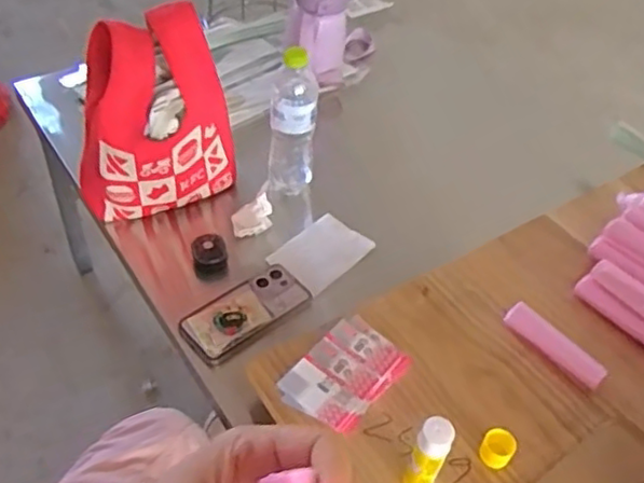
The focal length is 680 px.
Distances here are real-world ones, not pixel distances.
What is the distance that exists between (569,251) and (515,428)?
0.268 metres

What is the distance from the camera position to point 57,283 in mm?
1455

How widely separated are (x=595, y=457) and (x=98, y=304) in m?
1.042

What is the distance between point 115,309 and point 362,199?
563mm

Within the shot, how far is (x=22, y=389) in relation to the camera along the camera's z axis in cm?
135.5

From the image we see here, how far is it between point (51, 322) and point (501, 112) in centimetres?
99.5

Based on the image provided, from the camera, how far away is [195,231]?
0.999 meters

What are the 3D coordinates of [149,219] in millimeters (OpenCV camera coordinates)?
(-250, -32, 990)

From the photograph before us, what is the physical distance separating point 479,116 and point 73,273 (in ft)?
2.987

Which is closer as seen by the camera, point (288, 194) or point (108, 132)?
point (108, 132)

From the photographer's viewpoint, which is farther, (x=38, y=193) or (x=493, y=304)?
(x=38, y=193)

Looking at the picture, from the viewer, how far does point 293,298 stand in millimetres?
894

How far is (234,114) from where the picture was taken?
3.784 feet

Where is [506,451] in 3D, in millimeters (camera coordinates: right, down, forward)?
(182, 207, 676)

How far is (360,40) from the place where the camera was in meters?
1.346

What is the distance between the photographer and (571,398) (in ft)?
2.445

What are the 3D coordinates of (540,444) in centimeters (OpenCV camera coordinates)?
(22.7, 21.1, 71.3)

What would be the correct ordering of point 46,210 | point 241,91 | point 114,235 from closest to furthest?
point 114,235 → point 241,91 → point 46,210

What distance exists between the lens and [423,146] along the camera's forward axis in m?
1.333

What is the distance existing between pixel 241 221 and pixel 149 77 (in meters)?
0.230

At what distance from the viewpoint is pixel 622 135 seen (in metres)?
1.076

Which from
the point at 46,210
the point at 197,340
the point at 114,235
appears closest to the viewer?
the point at 197,340

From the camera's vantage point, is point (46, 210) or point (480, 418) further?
point (46, 210)
